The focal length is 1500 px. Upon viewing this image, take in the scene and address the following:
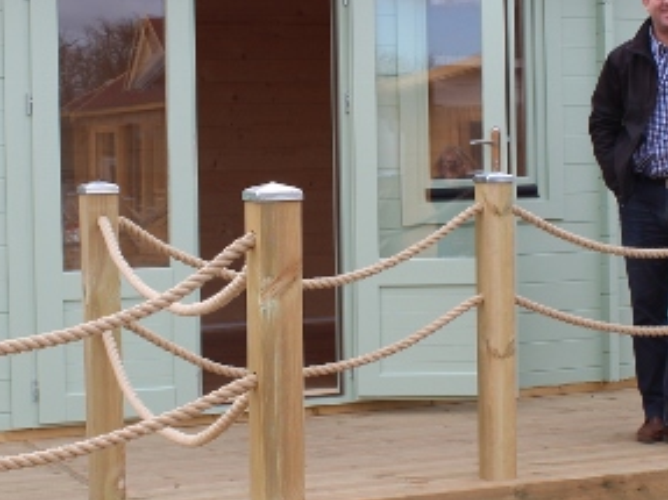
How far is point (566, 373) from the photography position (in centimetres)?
704

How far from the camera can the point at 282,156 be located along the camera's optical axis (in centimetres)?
976

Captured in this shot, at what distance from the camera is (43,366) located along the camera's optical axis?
6.01 m

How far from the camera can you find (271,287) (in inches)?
129

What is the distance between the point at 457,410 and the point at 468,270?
2.02 ft

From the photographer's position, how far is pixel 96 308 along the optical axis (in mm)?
4517

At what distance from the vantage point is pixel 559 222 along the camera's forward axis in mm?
6983

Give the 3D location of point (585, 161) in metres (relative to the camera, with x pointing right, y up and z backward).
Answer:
(1.16, 0.41, -7.00)

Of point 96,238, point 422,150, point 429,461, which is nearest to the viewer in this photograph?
point 96,238

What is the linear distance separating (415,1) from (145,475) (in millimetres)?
2432

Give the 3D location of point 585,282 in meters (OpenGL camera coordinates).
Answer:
(1.17, -0.15, -7.05)

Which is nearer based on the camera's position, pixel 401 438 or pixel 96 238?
pixel 96 238

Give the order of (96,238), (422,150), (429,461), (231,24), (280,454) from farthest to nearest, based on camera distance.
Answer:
(231,24)
(422,150)
(429,461)
(96,238)
(280,454)

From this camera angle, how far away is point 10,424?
599 centimetres

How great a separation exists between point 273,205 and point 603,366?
413 centimetres

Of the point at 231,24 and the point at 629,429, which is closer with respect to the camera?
the point at 629,429

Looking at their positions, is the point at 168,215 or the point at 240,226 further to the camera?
the point at 240,226

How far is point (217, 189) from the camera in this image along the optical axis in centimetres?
957

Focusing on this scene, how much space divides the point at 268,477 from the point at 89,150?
121 inches

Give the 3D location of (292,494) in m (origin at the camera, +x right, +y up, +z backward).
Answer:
(-0.09, -0.54, -3.35)

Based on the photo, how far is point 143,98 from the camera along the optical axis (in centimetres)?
620

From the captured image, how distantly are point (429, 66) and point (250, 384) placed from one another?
3.40 meters

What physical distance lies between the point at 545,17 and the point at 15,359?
2.86 meters
